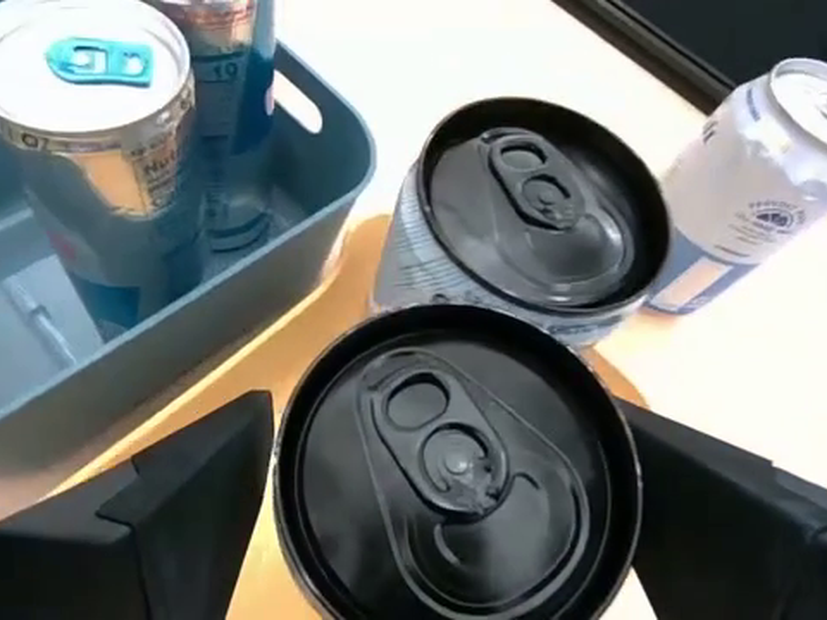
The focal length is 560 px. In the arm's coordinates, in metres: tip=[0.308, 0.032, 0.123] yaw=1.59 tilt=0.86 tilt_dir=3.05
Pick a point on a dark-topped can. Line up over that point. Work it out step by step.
Dark-topped can: pixel (455, 457)
Where the gripper would land: (434, 407)
Offset right in the image ≈ -0.004 m
Offset up in the image ≈ -0.016 m
Image right, in the arm's axes = (cos(yaw), sin(yaw)) = (cos(1.59), sin(1.59)) = (-0.019, 1.000)
Image up, in the arm's axes = (-sin(yaw), cos(yaw)) = (-1.000, -0.019)
Move = offset right × image right + offset up × image up = -0.004 × (-0.019, 1.000) + (-0.016) × (-1.000, -0.019) = (0.016, -0.004) m
Target = tip + move = (0.308, 0.032) + (0.016, -0.004) = (0.324, 0.028) m
Distance to move = √(0.016² + (-0.004)²) = 0.016 m
Lined up to begin with (within 0.02 m)? 0.016 < 0.02, so yes
